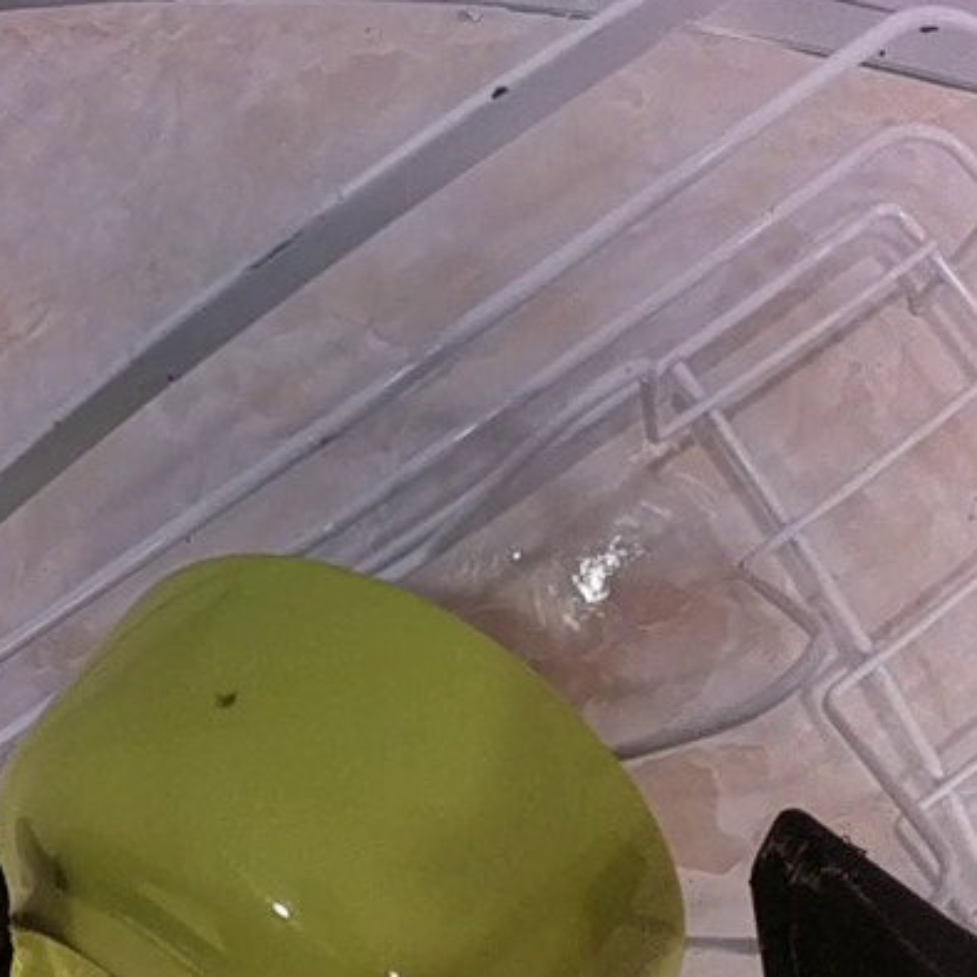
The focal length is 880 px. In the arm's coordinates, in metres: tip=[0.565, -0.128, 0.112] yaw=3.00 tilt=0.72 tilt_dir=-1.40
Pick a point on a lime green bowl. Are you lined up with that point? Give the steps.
Lime green bowl: pixel (340, 817)
Spot straight below the gripper: (377, 879)
Error right in the picture ≈ -0.002 m
Error up in the picture ≈ 0.009 m
Picture right, in the arm's axes = (cos(yaw), sin(yaw)) = (cos(3.00), sin(3.00)) = (-0.990, 0.141)
Picture up, in the arm's axes = (-sin(yaw), cos(yaw)) = (-0.141, -0.990)
Move = error right × picture right + error up × picture up = -0.002 × (-0.990, 0.141) + 0.009 × (-0.141, -0.990) = (0.001, -0.009) m
Goal = tip + move = (0.565, -0.128) + (0.001, -0.009) = (0.566, -0.137) m
Length of the move = √(0.001² + (-0.009)²) = 0.009 m
Lined up (within 0.02 m)? 0.009 < 0.02, so yes
